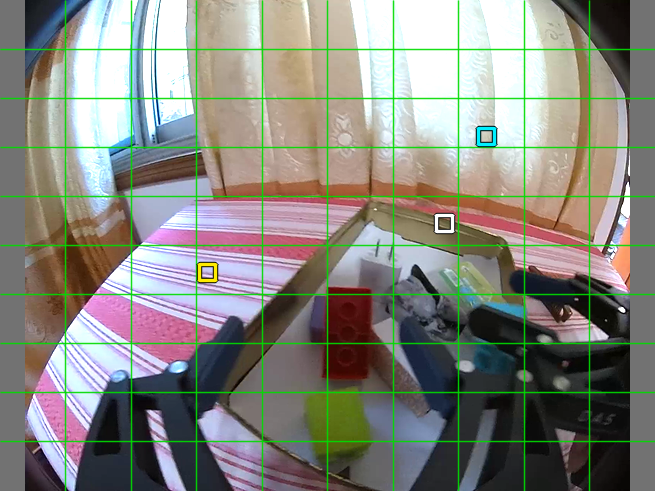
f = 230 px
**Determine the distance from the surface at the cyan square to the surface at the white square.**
21.5 cm

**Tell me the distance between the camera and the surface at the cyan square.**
28.6 cm

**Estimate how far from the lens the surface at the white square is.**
26.5 cm

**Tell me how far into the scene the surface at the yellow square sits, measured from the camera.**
26.4 cm

